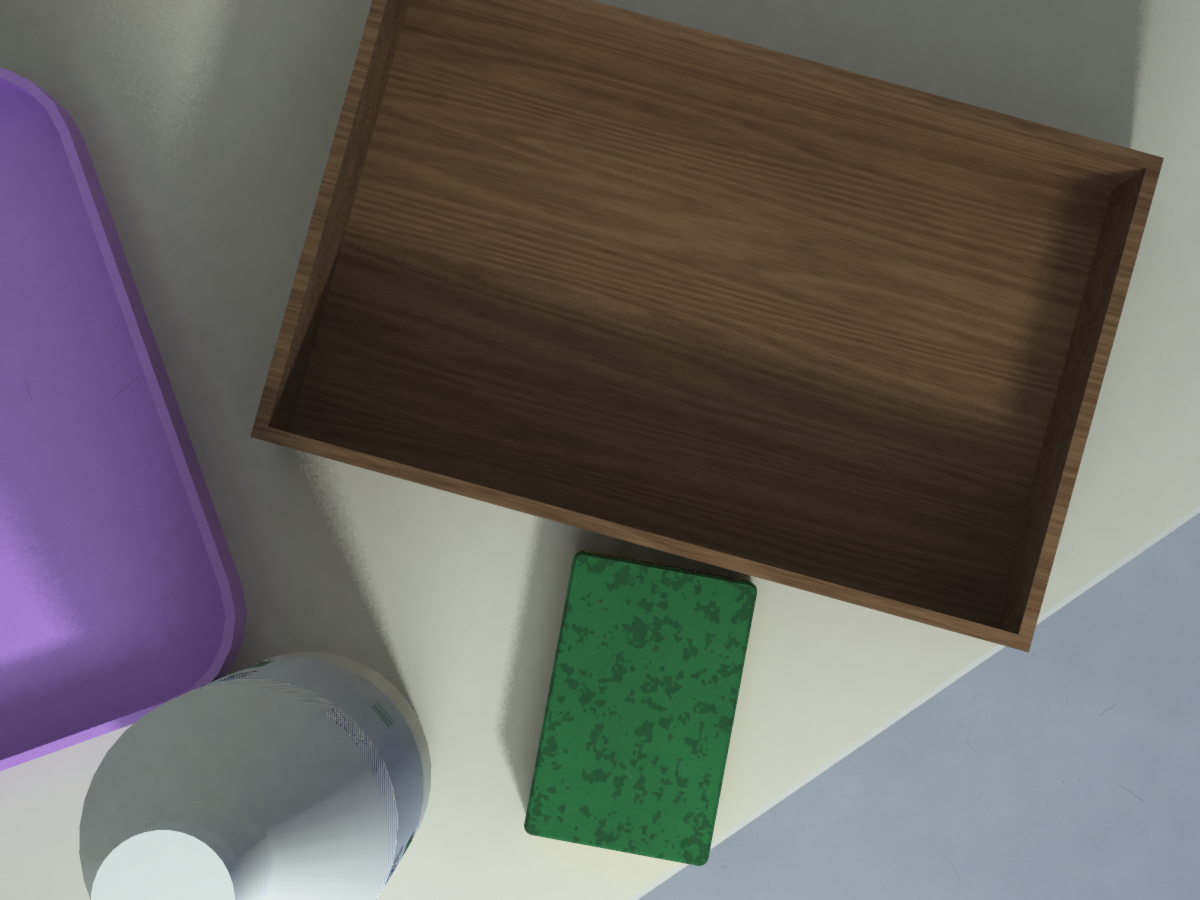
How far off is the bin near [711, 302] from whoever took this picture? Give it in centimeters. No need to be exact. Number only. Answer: 91
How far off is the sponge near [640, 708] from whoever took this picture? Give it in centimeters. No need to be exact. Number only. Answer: 88
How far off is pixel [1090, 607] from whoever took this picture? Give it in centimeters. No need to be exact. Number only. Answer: 152
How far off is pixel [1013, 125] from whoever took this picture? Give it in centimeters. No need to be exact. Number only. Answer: 85
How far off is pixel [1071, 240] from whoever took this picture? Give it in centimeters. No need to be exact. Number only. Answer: 91
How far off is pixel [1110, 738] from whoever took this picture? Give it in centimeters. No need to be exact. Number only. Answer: 152
